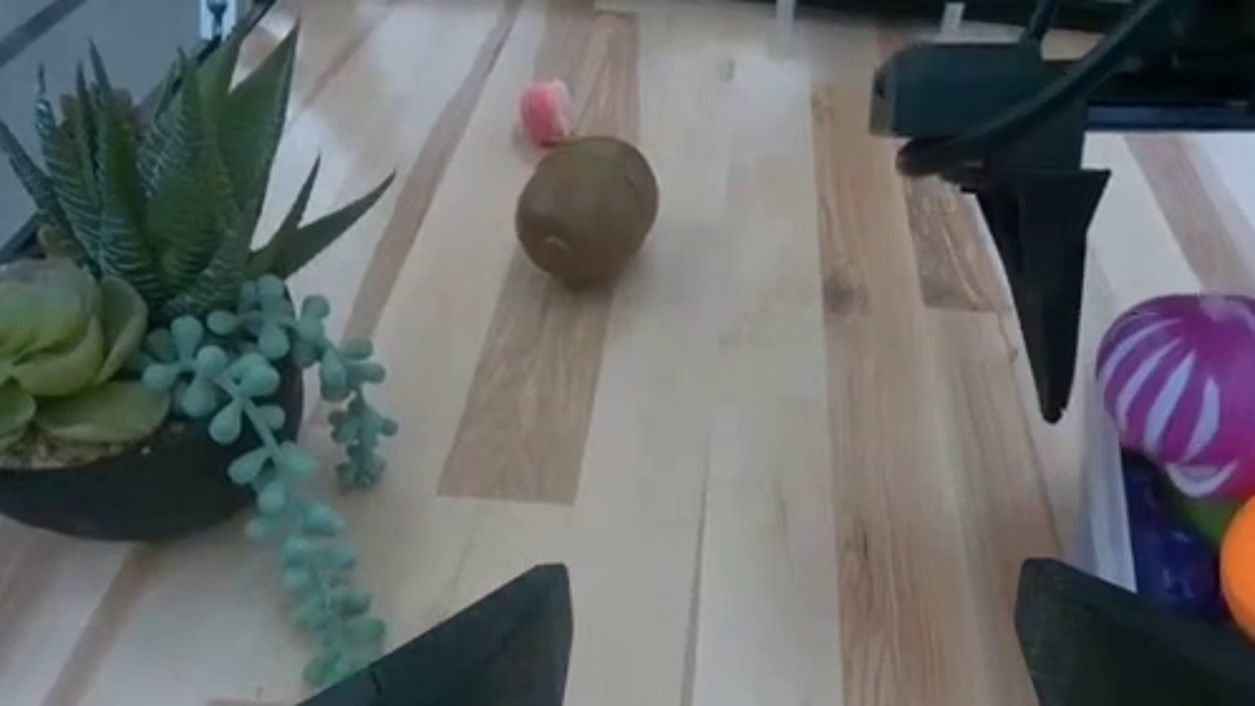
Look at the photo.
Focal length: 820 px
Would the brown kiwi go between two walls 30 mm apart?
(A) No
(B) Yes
(A) No
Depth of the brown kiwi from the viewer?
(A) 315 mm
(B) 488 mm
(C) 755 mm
(A) 315 mm
